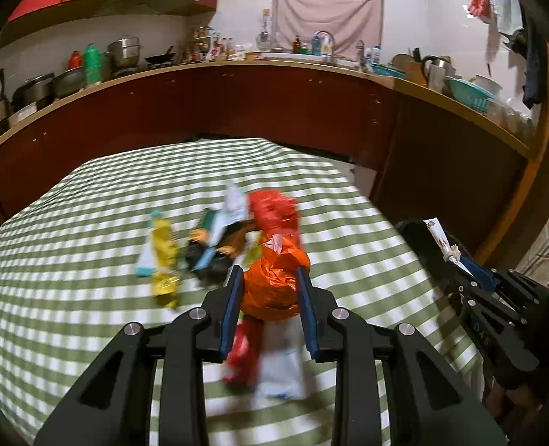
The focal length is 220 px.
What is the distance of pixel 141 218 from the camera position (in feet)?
0.83

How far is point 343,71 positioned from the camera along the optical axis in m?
1.25

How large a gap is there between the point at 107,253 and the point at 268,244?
0.692 feet

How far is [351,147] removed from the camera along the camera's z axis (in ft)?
5.36

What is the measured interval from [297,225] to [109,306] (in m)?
0.21

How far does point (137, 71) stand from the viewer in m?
1.15

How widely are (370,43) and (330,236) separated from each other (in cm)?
221.0

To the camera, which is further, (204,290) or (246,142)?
(246,142)

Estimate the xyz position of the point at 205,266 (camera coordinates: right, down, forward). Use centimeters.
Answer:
(-6.0, 3.8, 18.1)

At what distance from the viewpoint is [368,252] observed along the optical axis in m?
0.23

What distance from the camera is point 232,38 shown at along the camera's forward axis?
63.58 inches

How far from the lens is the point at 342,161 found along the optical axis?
173.5 centimetres

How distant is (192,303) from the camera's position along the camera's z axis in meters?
0.18

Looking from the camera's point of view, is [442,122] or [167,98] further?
[167,98]

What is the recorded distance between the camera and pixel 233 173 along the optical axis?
13.42 inches

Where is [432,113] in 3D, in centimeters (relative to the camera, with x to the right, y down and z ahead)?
(43.6, -30.0, 43.6)

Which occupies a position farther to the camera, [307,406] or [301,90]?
[301,90]

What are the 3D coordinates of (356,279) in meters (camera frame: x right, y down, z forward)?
(0.080, 0.055, 0.201)

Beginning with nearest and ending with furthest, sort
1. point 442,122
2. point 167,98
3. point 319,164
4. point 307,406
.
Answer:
point 307,406 → point 319,164 → point 442,122 → point 167,98

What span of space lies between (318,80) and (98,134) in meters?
1.51

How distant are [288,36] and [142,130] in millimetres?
1652

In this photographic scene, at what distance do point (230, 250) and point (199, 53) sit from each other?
231.4 cm

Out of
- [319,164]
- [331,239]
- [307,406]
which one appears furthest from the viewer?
[319,164]
